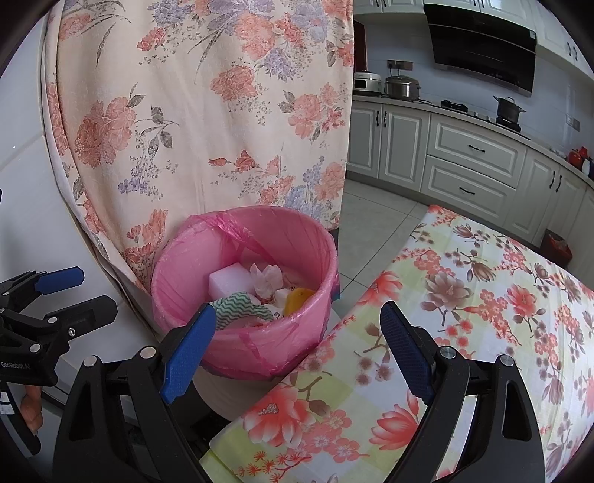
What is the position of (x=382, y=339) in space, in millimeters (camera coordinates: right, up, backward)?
(102, -112, -247)

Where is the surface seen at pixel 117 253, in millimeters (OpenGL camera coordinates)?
(-271, -11, -263)

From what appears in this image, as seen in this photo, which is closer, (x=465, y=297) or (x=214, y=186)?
(x=465, y=297)

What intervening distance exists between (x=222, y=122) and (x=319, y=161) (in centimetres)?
29.8

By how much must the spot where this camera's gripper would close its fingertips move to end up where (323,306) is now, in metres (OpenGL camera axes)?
(0.024, -0.025, -0.097)

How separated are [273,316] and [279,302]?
2.6cm

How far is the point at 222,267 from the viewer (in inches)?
15.43

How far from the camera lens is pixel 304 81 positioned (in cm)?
42.2

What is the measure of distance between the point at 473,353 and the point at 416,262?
6.96 inches

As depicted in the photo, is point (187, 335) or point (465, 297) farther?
point (465, 297)

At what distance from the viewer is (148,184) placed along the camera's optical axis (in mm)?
285

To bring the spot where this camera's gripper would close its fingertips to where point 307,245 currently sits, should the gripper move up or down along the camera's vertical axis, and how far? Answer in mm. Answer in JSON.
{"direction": "up", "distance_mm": 36}

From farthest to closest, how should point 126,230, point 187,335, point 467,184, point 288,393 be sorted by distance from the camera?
point 467,184
point 126,230
point 288,393
point 187,335

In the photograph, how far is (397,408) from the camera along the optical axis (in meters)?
0.18

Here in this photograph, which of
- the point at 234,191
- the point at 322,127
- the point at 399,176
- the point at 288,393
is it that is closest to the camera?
the point at 288,393

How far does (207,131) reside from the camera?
13.27 inches

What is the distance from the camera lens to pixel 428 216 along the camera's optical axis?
0.43 m

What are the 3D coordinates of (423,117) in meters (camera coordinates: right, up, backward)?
(0.872, 0.894, -1.243)

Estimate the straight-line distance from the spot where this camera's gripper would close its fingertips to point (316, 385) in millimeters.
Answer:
142

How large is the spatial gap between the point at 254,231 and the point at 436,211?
39.5 centimetres

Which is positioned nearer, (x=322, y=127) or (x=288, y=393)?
(x=288, y=393)

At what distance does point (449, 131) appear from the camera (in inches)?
45.86

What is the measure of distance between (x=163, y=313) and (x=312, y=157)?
485mm

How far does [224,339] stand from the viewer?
0.18m

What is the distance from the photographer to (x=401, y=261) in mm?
343

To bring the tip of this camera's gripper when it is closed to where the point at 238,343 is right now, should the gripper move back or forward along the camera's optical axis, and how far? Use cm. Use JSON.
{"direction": "forward", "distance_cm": 5.3}

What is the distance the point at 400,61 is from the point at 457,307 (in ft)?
7.38
